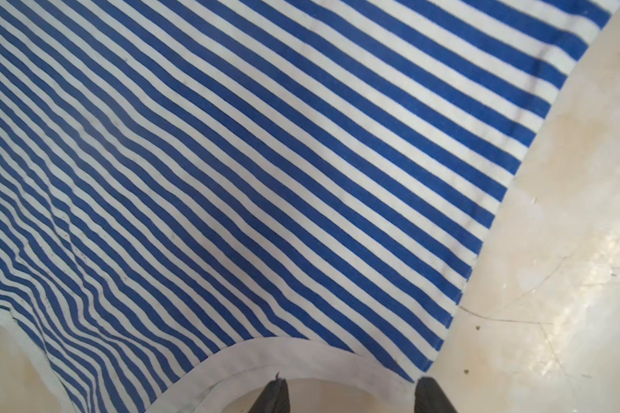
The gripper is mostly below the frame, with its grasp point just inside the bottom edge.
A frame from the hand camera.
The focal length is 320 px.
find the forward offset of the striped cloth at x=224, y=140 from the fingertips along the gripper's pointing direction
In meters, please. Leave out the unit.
0.090

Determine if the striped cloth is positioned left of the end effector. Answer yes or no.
Yes

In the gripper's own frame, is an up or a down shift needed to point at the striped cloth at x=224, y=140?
up

